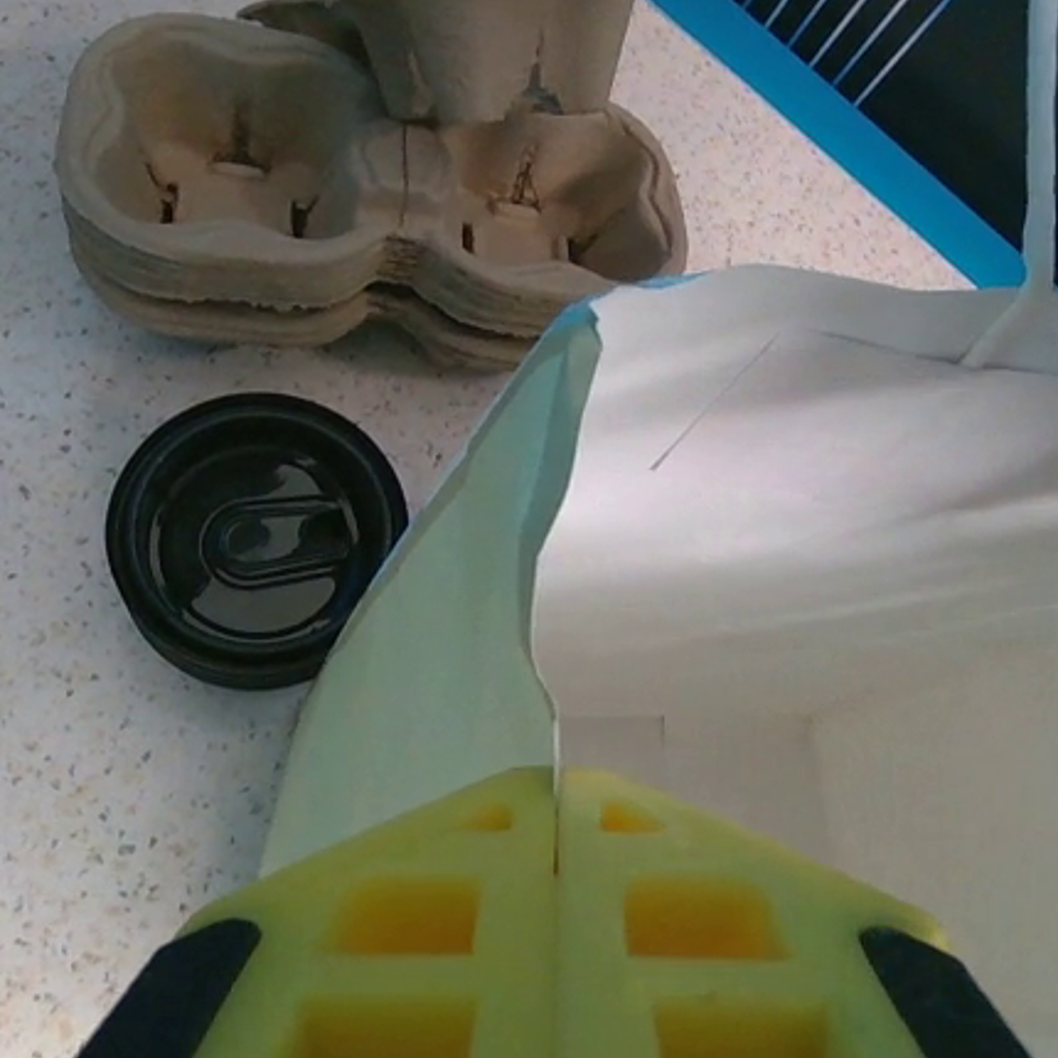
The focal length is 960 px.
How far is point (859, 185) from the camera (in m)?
0.549
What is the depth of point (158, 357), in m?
0.363
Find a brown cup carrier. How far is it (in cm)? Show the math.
Position in the image: (399, 148)
Opposite edges: (63, 193), (665, 155)
Size in pixels = √((665 − 63)² + (193 − 155)²) = 603 px
Physical size ≈ 21.3 cm
Distance from the camera = focal length × physical size ÷ size in pixels = 960 × 21.3 ÷ 603 = 33.9 cm
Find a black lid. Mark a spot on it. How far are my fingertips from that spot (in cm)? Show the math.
Where the fingertips would meet: pixel (556, 820), depth ≈ 9.3 cm
Black lid: pixel (257, 513), depth ≈ 31.3 cm
Ahead = object depth − fingertip depth = 31.3 − 9.3 = 22.0 cm
Right of the fingertips ≈ -9.5 cm
Down from the fingertips ≈ -2.0 cm
Straight-line distance = √(ahead² + right² + down²) = √(22.0² + (-9.5)² + (-2.0)²) = 24.0 cm
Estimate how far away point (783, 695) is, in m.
0.313
